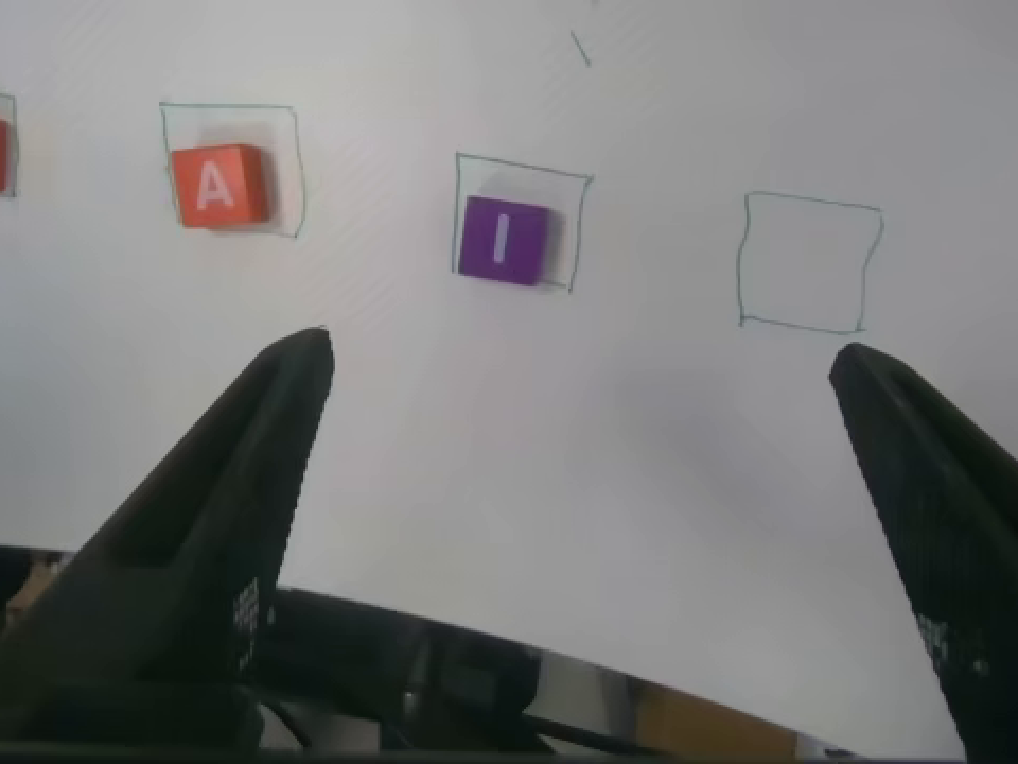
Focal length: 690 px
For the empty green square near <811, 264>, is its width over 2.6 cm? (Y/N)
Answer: Y
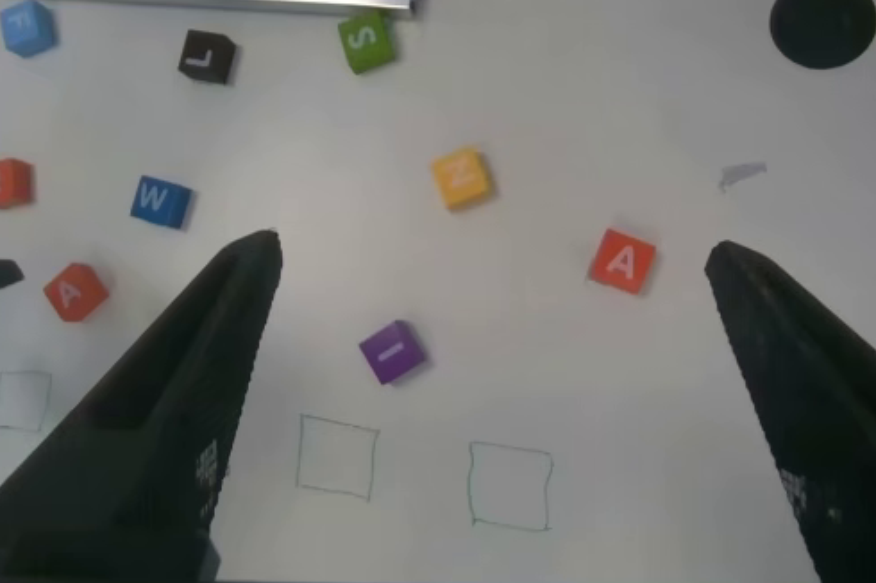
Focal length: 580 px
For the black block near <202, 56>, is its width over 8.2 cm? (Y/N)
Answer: N
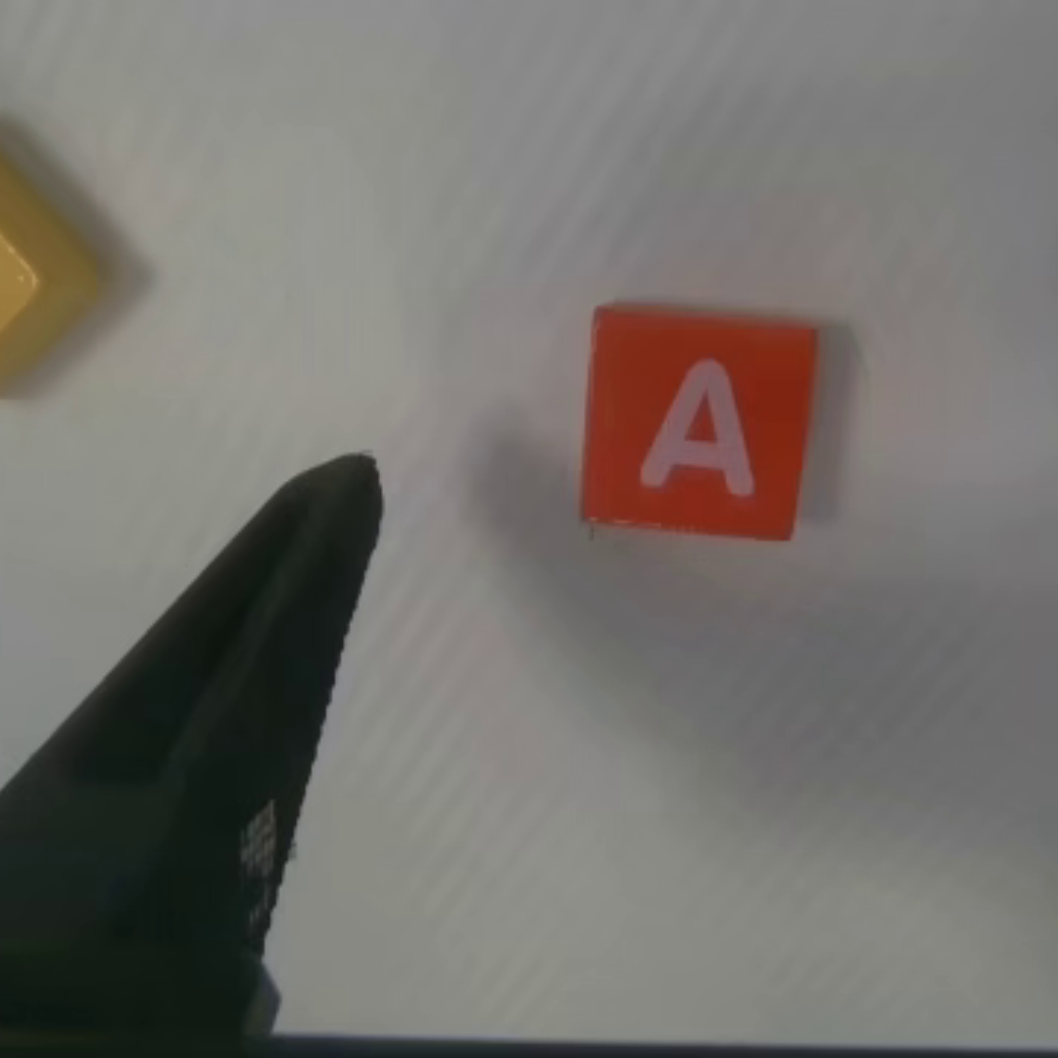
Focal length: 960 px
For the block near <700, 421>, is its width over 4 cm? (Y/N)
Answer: N
